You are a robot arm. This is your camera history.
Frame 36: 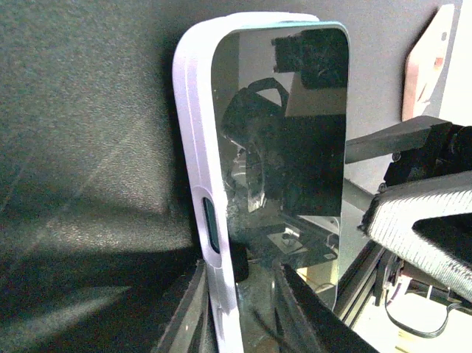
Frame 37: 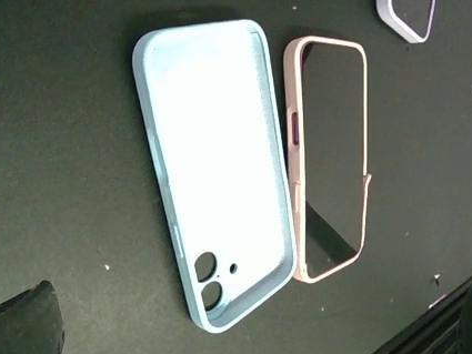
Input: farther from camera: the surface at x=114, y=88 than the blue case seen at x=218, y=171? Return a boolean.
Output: False
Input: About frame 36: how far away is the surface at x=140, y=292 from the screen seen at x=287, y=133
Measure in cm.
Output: Roughly 6.4cm
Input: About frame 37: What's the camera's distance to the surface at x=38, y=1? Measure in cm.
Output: Roughly 16.0cm
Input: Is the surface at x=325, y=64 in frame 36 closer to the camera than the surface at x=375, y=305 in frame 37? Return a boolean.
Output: True
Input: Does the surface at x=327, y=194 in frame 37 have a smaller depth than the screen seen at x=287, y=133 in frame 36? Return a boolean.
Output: False
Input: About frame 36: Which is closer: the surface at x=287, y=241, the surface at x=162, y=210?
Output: The surface at x=162, y=210
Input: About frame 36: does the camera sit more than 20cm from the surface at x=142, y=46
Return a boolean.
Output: False
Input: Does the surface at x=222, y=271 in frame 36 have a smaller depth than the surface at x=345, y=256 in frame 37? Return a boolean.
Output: True
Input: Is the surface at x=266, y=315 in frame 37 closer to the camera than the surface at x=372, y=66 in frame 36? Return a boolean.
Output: False
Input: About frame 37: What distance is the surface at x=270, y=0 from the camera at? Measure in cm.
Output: Roughly 24.1cm
